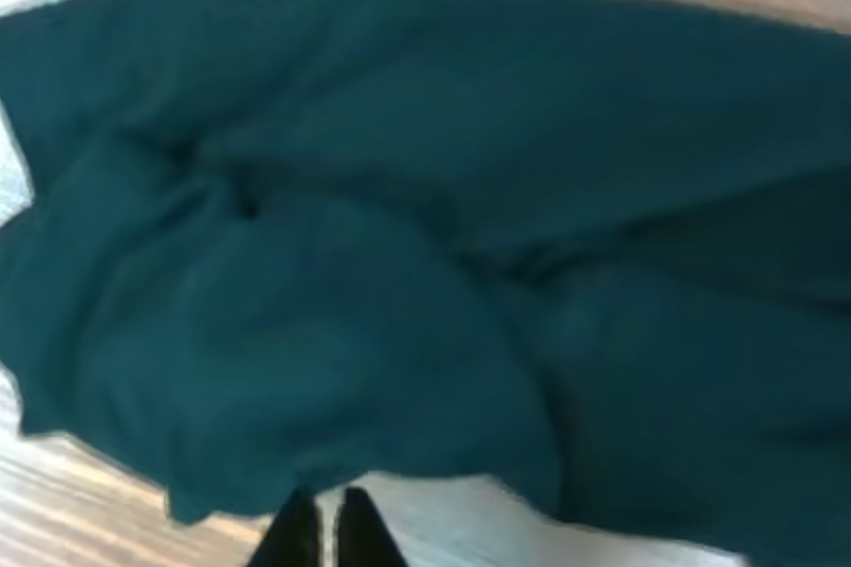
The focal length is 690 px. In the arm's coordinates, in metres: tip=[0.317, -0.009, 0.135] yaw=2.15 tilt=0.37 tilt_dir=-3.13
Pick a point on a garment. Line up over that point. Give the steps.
Garment: pixel (555, 238)
Where the gripper would land: (251, 328)
Offset right in the picture ≈ 0.111 m
Offset up in the picture ≈ 0.027 m
Picture right, in the arm's axes = (cos(yaw), sin(yaw)) = (cos(2.15), sin(2.15)) = (-0.547, 0.837)
Picture up, in the arm's axes = (-sin(yaw), cos(yaw)) = (-0.837, -0.547)
Move = offset right × picture right + offset up × picture up = 0.111 × (-0.547, 0.837) + 0.027 × (-0.837, -0.547) = (-0.083, 0.078) m
Goal = tip + move = (0.317, -0.009) + (-0.083, 0.078) = (0.234, 0.069) m
Distance to move = √((-0.083)² + 0.078²) = 0.114 m
Lined up to begin with (within 0.02 m)? 0.114 ≥ 0.02, so no
